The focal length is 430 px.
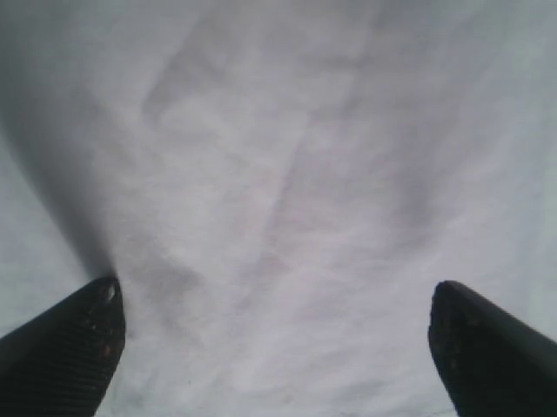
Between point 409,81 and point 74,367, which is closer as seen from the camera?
point 74,367

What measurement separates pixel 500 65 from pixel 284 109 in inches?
2.54

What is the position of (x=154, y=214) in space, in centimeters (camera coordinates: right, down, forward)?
(-3.7, 0.7, 13.0)

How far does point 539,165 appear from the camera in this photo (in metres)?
0.14

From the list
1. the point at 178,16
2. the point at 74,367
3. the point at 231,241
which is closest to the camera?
the point at 74,367

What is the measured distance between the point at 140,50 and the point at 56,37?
0.02 metres

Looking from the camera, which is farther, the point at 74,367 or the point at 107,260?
the point at 107,260

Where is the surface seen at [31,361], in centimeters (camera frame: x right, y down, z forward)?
(-4.4, 3.1, 7.7)

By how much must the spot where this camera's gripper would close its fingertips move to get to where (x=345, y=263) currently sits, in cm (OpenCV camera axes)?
(2.3, -0.8, 2.1)

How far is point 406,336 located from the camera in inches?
5.95

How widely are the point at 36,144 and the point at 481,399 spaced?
129 mm

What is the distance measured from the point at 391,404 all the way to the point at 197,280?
0.09 meters

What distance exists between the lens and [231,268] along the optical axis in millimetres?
138

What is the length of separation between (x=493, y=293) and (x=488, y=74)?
74 mm

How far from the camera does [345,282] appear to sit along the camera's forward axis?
0.469ft

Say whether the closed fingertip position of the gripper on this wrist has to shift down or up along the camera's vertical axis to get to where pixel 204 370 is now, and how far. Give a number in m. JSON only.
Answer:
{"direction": "down", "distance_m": 0.030}

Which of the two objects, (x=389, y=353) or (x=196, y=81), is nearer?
(x=196, y=81)

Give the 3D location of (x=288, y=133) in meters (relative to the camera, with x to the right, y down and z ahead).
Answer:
(0.003, -0.017, 0.127)

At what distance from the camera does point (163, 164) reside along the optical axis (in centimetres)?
12.6

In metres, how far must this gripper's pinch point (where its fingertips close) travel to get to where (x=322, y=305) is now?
0.03

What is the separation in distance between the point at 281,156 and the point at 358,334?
6.9cm

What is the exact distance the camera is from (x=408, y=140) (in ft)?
0.43

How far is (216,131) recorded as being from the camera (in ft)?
0.41

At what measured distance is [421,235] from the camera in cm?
14.0

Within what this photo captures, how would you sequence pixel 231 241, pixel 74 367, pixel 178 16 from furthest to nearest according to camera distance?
pixel 231 241 > pixel 178 16 > pixel 74 367

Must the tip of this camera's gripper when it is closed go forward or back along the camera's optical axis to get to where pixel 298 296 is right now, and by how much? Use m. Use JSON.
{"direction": "forward", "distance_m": 0.023}

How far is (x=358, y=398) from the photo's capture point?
0.516 feet
